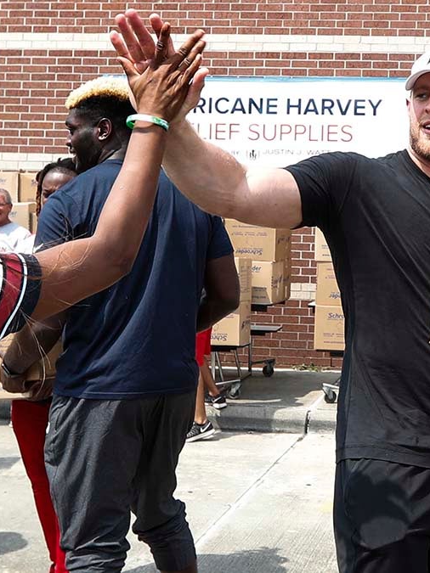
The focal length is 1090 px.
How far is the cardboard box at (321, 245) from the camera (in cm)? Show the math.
Edge pixels: (318, 228), (319, 261)
Physical size ≈ 30.3 cm
Size in pixels = √((319 - 318)² + (261 - 228)²) = 33 px
Depth = focal length × physical size / size in pixels = 1090 × 30.3 / 33 = 1000.8 cm
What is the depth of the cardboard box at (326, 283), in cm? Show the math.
Edge pixels: (329, 262), (328, 305)
Physical size ≈ 39.1 cm
Size in pixels = √((329 - 328)² + (305 - 262)²) = 43 px
Depth = focal length × physical size / size in pixels = 1090 × 39.1 / 43 = 991.1 cm
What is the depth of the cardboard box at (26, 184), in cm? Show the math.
Edge pixels: (27, 171), (26, 202)
Physical size ≈ 31.4 cm
Size in pixels = √((27 - 26)² + (202 - 171)²) = 31 px
Depth = focal length × physical size / size in pixels = 1090 × 31.4 / 31 = 1104.1 cm
